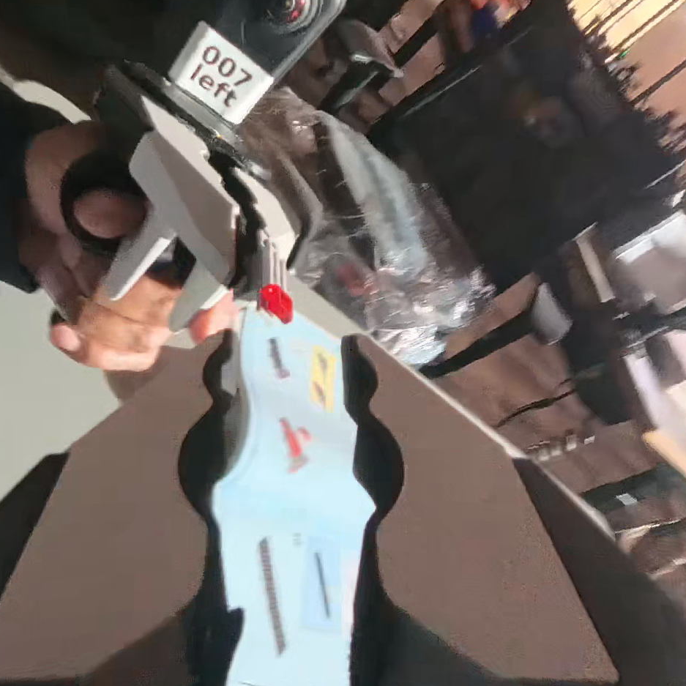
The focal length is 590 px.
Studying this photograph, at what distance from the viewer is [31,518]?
7.7cm

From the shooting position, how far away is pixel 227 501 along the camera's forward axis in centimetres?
32.4

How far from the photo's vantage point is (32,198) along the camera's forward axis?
0.25 meters

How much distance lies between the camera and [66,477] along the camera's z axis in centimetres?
8.5

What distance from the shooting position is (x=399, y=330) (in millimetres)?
980

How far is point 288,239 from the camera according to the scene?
0.690 ft

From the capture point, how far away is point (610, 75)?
4.241 ft

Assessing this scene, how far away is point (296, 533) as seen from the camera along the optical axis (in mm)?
351

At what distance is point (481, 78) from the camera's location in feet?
4.39
